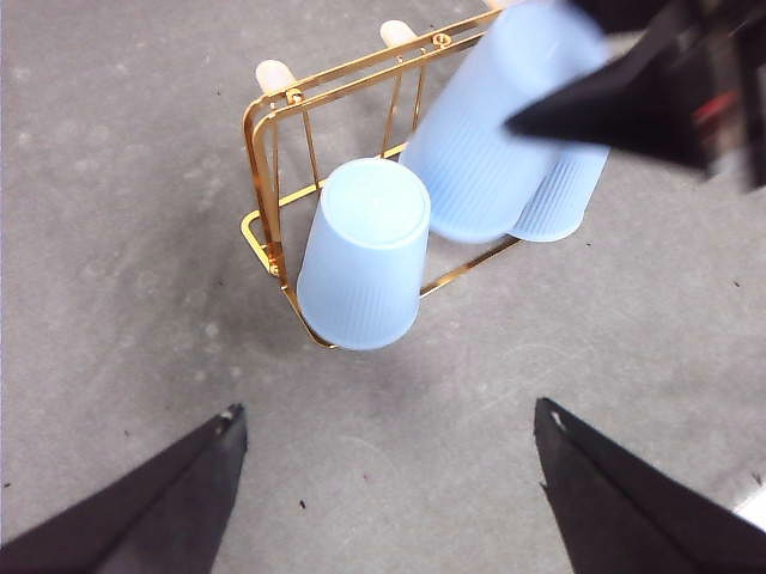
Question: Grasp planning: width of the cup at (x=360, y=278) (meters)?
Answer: 0.056 meters

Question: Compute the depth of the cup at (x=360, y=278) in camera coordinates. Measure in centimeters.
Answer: 24.6 centimeters

